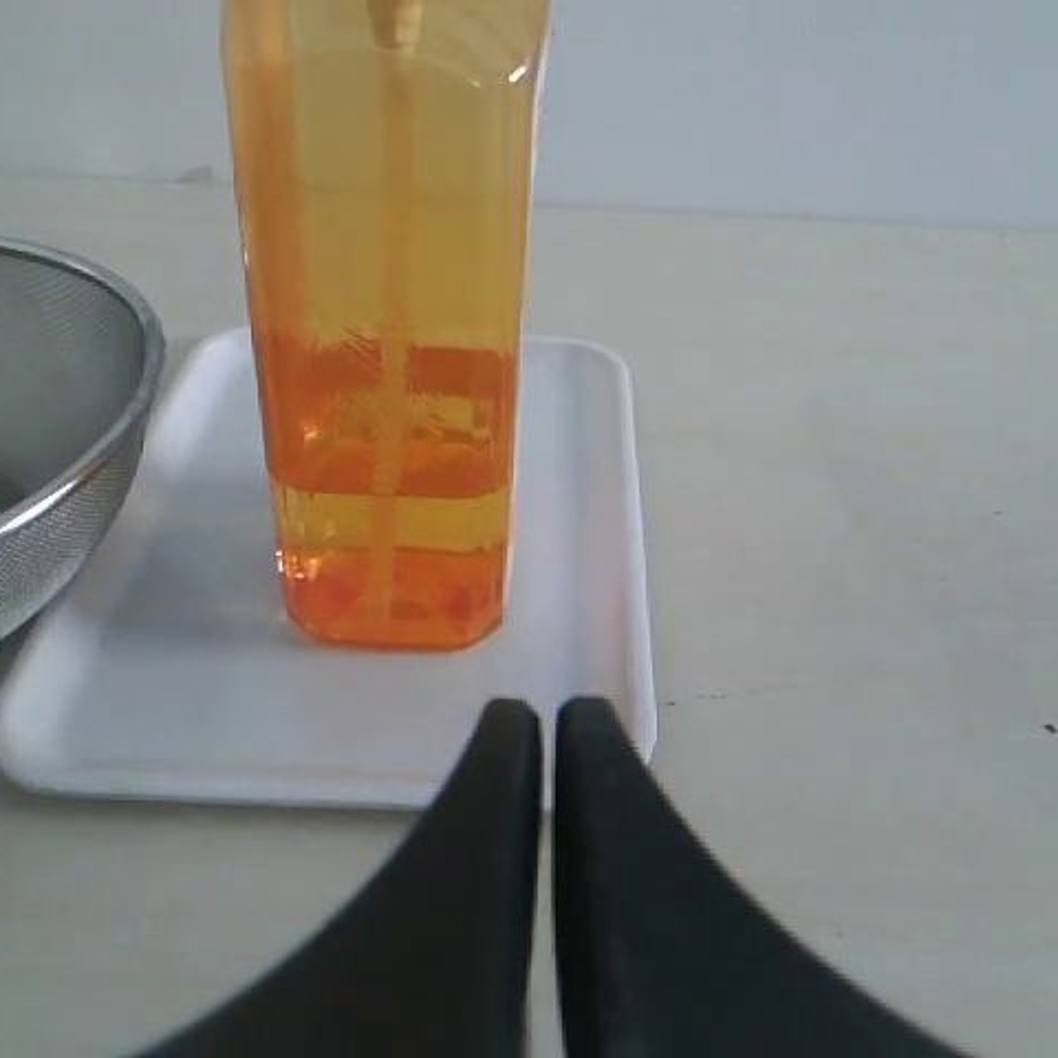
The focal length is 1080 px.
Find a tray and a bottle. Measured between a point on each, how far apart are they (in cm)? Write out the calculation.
Tray: at (168, 684), depth ≈ 34.8 cm
Bottle: at (384, 115), depth ≈ 25.2 cm
Gap across the image ≈ 17.2 cm
Depth gap = 34.8 − 25.2 = 9.6 cm
Straight-line distance = √(gap across the image² + depth gap²) = √(17.2² + 9.6²) = 19.7 cm
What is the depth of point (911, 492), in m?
0.450
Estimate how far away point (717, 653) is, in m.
0.369
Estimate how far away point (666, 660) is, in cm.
36.7
